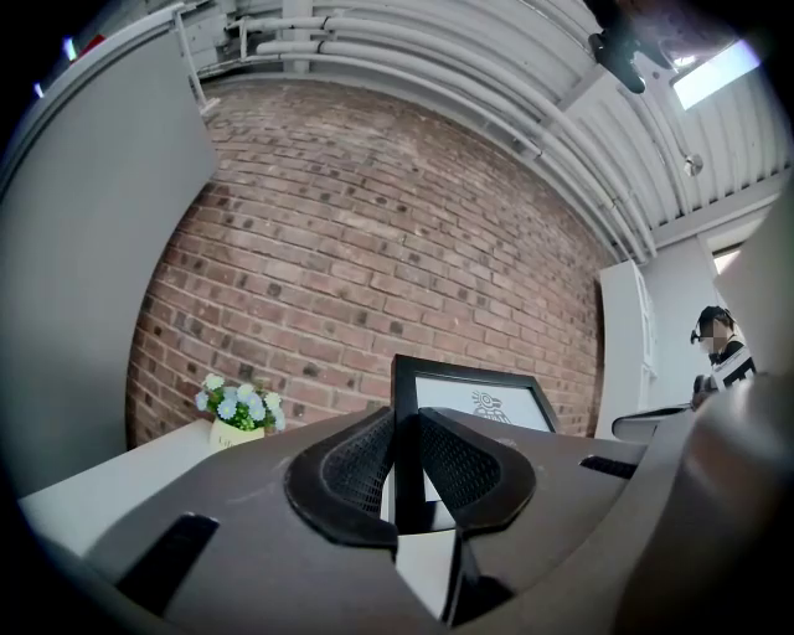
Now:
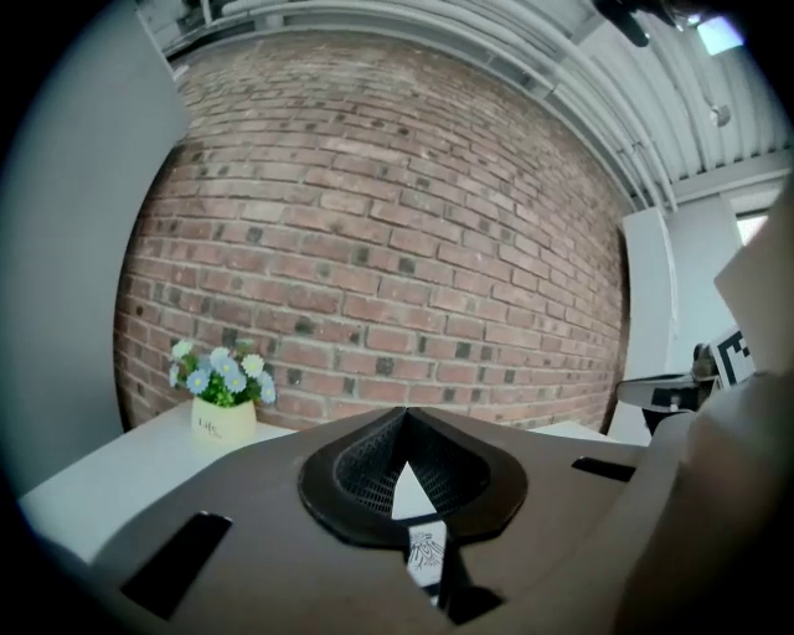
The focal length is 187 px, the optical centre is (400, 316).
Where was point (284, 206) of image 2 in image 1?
[301, 270]
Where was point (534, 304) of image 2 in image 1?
[504, 359]
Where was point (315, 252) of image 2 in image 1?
[324, 312]
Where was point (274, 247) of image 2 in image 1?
[291, 304]
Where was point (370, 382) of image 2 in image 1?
hidden
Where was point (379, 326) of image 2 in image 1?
[371, 375]
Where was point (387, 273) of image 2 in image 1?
[380, 333]
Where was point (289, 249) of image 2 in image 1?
[303, 307]
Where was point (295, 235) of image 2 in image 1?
[309, 296]
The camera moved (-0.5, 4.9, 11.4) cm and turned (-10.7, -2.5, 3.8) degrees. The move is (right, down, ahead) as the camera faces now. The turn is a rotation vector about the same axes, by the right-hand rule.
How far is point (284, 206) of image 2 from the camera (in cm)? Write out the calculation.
Same point in image 1: (301, 270)
Lens distortion: too large to triangulate
Depth by eye ~ 35.4 cm
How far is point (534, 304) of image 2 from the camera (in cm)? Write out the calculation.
Same point in image 1: (504, 359)
Lens distortion: too large to triangulate
Depth by eye ~ 51.3 cm
